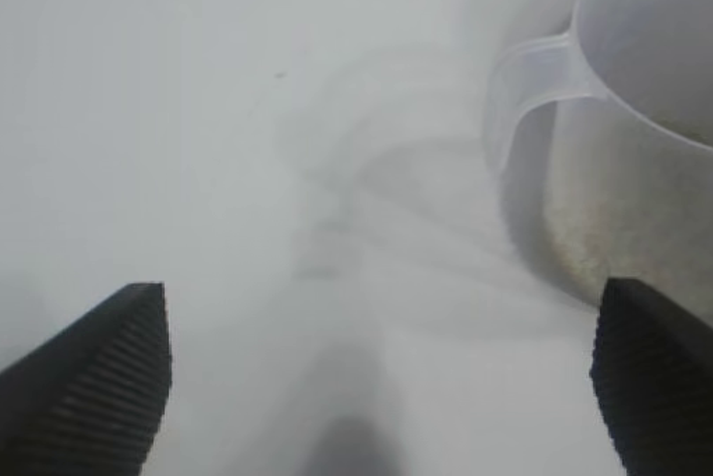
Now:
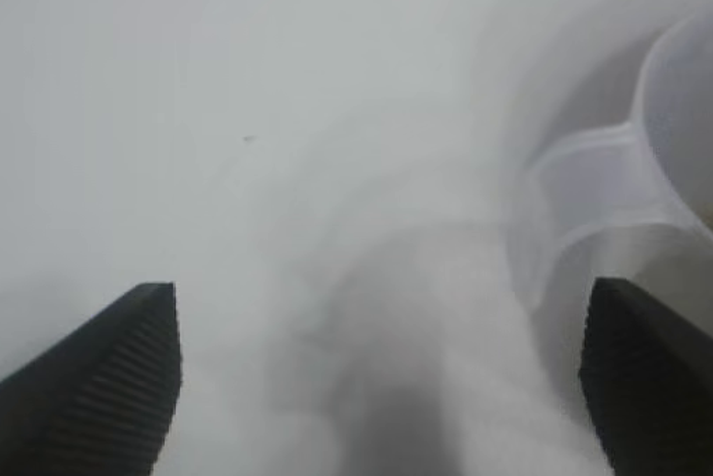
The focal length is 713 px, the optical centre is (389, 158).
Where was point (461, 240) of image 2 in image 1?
[449, 152]
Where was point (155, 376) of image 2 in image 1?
on the gripper
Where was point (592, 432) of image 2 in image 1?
[550, 285]
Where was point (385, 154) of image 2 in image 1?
[386, 88]
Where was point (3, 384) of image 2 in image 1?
on the gripper
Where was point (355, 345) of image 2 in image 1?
[366, 228]
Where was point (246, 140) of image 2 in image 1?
[270, 78]
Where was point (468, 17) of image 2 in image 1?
out of view
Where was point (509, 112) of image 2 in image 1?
[489, 54]
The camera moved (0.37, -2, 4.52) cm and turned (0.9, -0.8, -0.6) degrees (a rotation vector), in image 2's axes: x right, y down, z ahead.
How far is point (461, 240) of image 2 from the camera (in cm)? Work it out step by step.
Match in image 1: (449, 152)
Lens distortion: small
Without the rotation = (449, 152) rotated by (-0.9, 0.8, 0.6) degrees = (459, 164)
Parallax in y = 164 − 240 = -76 px
Pixels from centre = 164 − 158 = 6 px
Depth = (focal length × move down − pixels from centre × move ahead) / parallax = (713 × (-2) − 6 × 4.52) / (-76) = (-1426 − 27.12) / (-76) = -1453.12 / (-76) = 19.1 cm
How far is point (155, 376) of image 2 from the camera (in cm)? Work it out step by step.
Match in image 1: it moves with the camera, so can't triangulate
Estimated depth ≈ 10.9 cm
